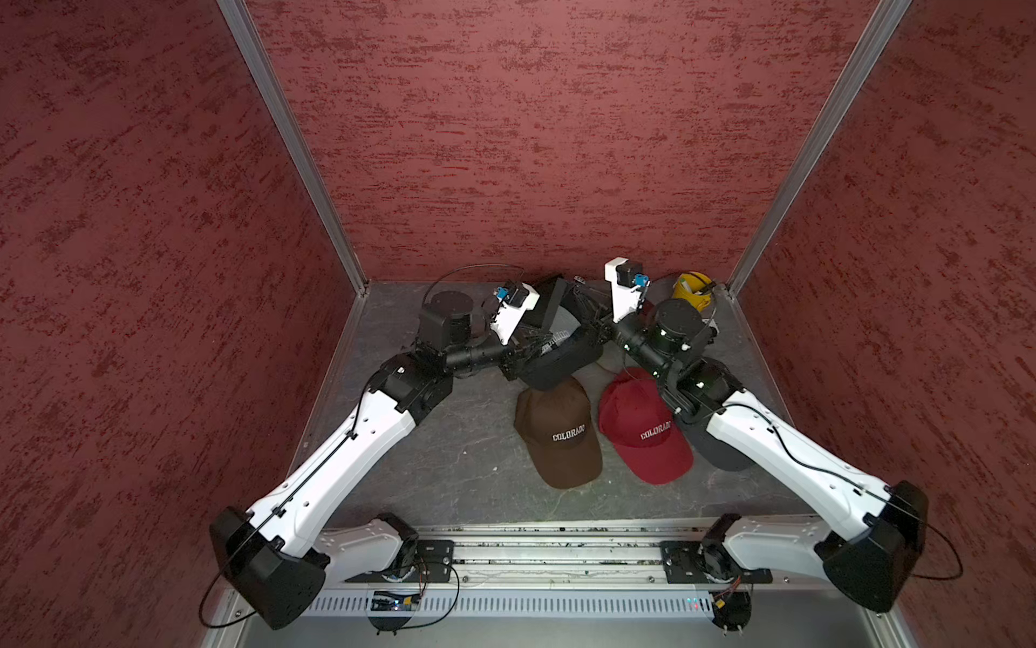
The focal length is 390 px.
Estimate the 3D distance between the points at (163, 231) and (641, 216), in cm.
99.4
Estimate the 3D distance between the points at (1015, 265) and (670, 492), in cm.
65.7
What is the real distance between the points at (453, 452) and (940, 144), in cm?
106.9
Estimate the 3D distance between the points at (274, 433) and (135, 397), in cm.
32.4
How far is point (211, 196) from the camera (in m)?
0.687
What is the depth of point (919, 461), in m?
0.676
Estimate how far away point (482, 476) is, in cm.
86.2
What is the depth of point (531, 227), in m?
1.095
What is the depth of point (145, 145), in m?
0.568
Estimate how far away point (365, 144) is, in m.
0.923
